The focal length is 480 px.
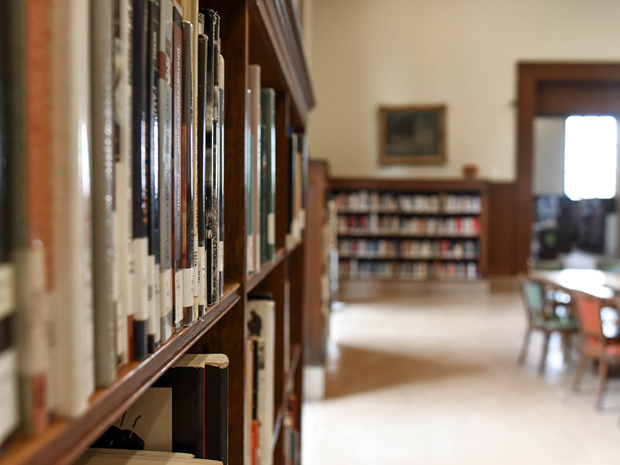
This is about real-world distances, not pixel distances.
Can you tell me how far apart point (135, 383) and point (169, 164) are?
0.21 metres

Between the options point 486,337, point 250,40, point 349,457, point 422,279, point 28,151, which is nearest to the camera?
point 28,151

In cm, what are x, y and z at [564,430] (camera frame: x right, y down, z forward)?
(172, 134, 329)

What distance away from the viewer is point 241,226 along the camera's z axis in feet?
2.72

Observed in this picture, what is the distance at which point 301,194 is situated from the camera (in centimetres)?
190

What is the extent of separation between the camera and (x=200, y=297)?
1.98ft

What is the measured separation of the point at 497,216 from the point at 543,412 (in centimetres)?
636

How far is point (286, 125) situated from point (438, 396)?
125 inches

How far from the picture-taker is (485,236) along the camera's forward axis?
863 centimetres

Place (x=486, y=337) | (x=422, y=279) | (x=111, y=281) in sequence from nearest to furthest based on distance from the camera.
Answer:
(x=111, y=281)
(x=486, y=337)
(x=422, y=279)

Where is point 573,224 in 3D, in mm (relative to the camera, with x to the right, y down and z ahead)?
(7146, -208, 13182)

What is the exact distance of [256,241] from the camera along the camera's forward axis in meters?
1.01

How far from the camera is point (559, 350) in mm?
5251

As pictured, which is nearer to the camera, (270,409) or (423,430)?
(270,409)

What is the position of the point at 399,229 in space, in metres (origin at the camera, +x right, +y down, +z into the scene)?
(1.66, -0.06, 8.92)

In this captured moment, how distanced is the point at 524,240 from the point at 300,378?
8.42 meters

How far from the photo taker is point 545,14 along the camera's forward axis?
9.29 meters

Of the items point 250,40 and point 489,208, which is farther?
point 489,208

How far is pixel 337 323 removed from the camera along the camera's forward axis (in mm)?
6353

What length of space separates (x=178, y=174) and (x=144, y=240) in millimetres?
112

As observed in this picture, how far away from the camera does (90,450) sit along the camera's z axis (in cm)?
63

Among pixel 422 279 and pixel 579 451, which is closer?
pixel 579 451

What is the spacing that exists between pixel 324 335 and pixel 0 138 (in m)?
4.06
